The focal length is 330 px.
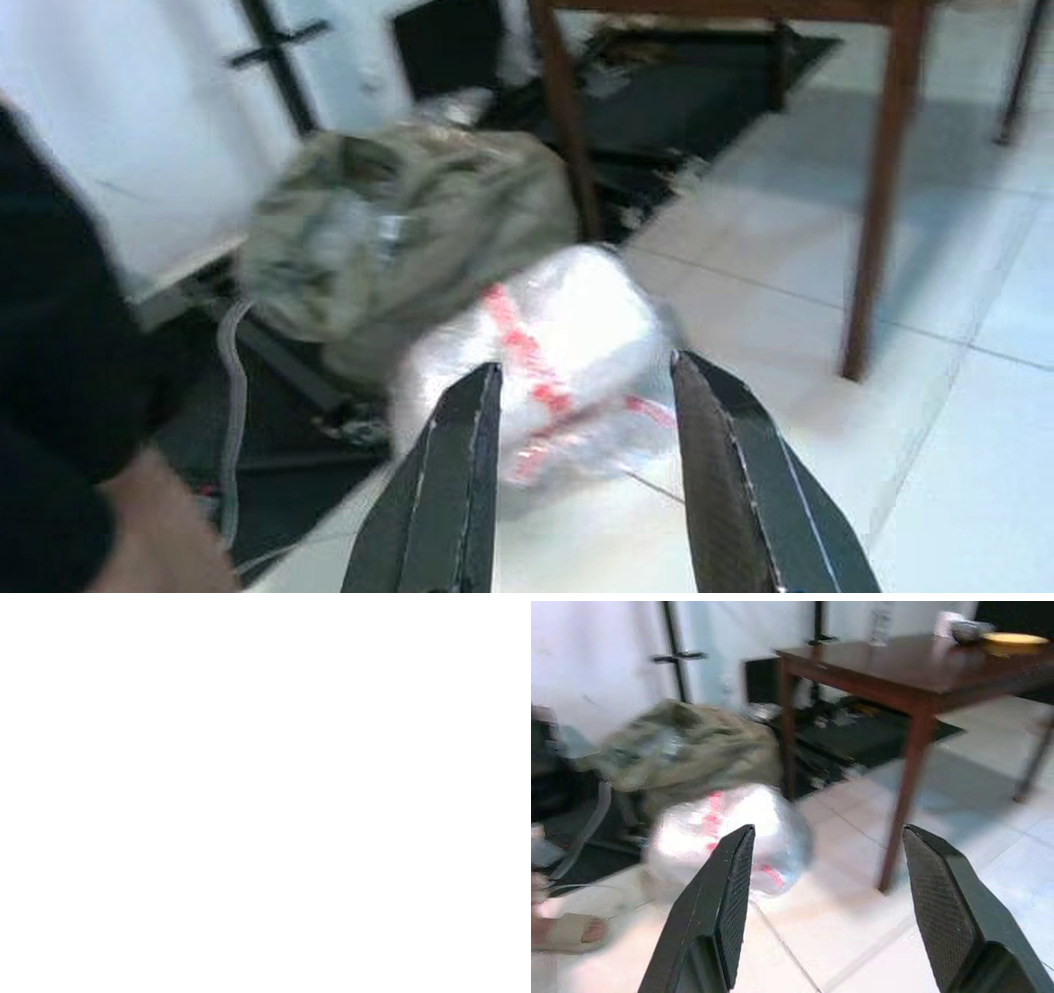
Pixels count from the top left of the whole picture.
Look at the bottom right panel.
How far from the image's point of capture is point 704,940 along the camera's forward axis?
0.07m

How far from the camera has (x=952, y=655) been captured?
1.10 metres

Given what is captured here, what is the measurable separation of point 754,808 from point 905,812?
448 millimetres

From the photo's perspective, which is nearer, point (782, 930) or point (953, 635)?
point (782, 930)

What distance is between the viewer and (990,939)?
67 mm

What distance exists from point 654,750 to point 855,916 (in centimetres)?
86.7

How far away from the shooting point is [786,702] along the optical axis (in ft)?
4.04

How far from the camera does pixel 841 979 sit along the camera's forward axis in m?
0.88

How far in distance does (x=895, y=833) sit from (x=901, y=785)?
0.15 meters

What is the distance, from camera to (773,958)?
93.2 cm

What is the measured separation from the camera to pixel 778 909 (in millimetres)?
1063

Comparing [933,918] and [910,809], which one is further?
[910,809]

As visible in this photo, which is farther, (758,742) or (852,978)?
(758,742)

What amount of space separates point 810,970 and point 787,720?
85.2 cm

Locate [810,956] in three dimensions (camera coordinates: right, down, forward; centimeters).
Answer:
(4.9, 45.4, 93.6)

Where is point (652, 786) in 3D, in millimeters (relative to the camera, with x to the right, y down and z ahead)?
(-444, -26, 1050)

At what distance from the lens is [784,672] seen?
1160mm
